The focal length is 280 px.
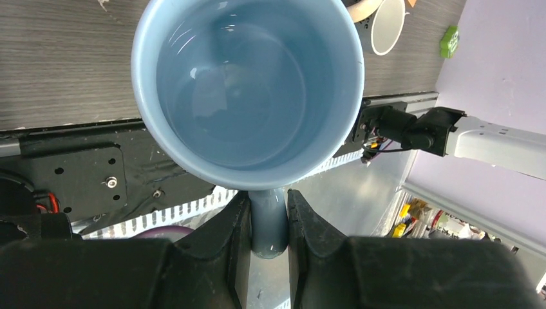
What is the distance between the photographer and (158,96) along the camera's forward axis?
10.8cm

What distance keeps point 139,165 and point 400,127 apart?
46.8 cm

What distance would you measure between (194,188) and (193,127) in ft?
0.74

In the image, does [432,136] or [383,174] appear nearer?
[432,136]

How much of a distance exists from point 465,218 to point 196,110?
89.6cm

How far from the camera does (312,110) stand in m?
0.13

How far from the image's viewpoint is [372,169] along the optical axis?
2.252ft

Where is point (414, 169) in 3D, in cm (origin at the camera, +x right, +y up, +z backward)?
(44.4, -4.2, -86.9)

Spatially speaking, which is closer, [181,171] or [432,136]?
[181,171]

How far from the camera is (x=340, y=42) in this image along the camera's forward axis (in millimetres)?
115

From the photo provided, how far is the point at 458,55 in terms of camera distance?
0.71 metres

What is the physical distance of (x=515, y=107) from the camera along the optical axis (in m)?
0.66

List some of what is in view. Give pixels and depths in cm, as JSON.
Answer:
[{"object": "blue mug", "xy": [247, 84], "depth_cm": 13.6}]

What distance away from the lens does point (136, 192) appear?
291mm

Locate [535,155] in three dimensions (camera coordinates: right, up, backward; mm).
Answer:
(377, 1, -396)

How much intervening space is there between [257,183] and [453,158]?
84.5cm

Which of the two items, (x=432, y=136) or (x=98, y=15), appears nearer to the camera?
(x=98, y=15)

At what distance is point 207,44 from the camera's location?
12.5cm
